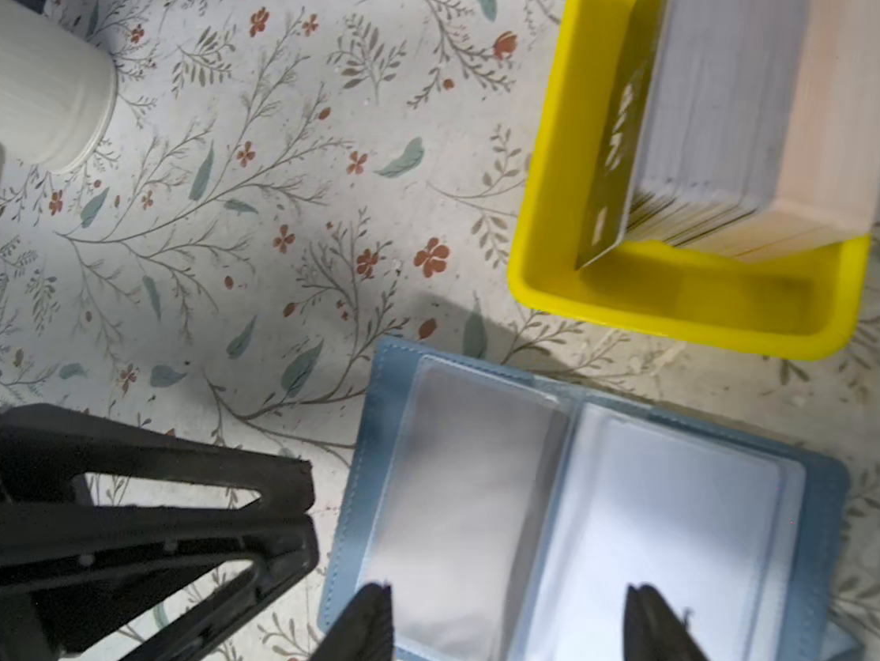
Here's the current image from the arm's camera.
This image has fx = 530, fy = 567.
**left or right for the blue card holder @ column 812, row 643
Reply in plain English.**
Should be right.

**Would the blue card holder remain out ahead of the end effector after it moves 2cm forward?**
yep

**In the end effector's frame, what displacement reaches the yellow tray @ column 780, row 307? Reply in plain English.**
I'd say 8cm to the right, 1cm up and 9cm forward.

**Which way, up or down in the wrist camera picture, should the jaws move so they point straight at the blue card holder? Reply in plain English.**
Go down to aim at the blue card holder.

